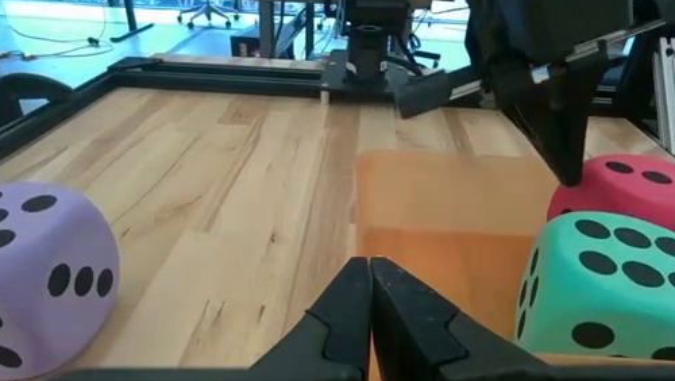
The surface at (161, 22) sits 433.5 centimetres from the camera.
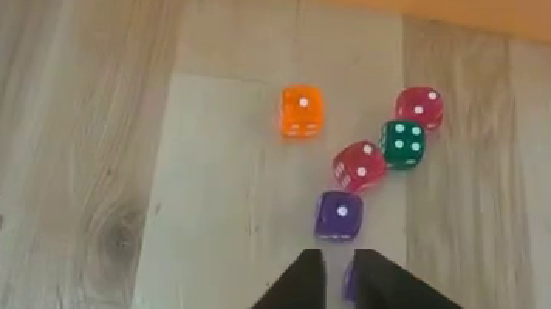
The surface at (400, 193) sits 17.6 centimetres from the camera.
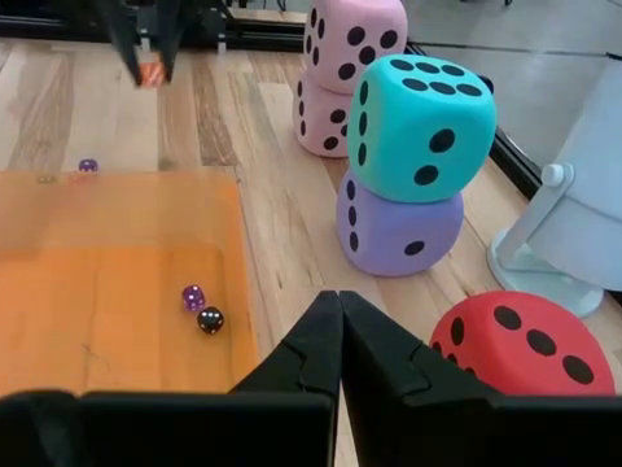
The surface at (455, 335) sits 26.7 centimetres from the camera.
